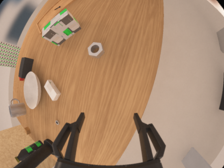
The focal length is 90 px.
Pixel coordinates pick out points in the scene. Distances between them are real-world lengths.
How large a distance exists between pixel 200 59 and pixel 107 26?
1.574 m

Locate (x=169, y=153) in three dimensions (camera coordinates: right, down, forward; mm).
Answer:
(968, 1133, 853)

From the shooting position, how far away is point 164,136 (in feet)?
2.954

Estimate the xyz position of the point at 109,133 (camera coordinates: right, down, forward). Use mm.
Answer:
(-6, 143, 216)

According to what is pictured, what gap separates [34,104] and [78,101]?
0.782ft

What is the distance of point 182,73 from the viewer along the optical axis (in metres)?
0.889

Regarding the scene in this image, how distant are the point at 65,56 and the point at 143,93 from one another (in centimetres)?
26.4

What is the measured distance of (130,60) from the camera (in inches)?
8.37

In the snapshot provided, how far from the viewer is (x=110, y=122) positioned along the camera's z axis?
21.7cm

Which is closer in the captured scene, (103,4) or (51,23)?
(51,23)

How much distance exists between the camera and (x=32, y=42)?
306 millimetres

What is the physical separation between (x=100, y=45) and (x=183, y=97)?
124.3 cm

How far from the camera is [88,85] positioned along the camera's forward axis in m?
0.230

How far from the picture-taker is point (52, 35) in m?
0.192

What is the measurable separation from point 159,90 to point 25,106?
126.9cm

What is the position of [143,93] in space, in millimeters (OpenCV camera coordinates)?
(78, 24, 205)

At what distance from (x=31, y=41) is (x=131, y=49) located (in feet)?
1.892

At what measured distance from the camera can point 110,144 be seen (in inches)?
8.45

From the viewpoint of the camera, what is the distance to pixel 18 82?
1.080ft
